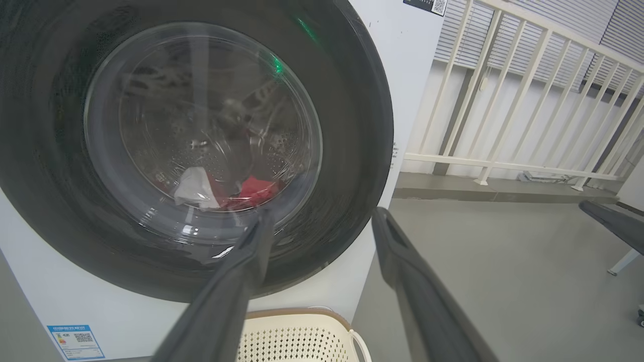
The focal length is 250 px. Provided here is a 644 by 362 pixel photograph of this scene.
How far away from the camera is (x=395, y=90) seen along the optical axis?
36.4 cm

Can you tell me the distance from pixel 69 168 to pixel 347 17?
382mm

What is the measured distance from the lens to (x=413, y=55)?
34.6 cm

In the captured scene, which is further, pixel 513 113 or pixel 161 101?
pixel 513 113

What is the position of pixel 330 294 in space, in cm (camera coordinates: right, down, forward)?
(1.6, 22.3, 53.9)

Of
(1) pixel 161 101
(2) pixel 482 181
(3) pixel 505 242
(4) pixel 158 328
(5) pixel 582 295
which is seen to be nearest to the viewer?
(1) pixel 161 101

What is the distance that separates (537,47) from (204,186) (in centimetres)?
179.0

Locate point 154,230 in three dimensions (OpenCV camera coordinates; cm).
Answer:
(-26.2, 5.7, 37.1)

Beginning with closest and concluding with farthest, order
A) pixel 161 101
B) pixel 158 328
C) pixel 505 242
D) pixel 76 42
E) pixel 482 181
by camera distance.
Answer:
pixel 76 42 → pixel 161 101 → pixel 158 328 → pixel 505 242 → pixel 482 181

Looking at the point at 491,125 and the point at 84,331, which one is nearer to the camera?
the point at 84,331

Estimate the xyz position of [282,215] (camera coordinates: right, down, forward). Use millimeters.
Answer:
(-72, 38, 431)

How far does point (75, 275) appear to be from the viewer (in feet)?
1.211

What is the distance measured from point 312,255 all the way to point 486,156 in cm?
169.1

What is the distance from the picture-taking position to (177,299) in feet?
1.269

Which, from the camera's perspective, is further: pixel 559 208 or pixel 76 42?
pixel 559 208

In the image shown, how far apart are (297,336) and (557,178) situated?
2.331 meters

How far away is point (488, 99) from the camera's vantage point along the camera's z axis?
1456mm

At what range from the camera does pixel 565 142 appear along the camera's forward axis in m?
1.690

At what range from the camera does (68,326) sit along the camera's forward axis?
41.2 centimetres

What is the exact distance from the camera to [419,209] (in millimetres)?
1414

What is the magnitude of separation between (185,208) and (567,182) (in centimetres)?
263.5

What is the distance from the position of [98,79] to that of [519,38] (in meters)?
1.756

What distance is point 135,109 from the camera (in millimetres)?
341
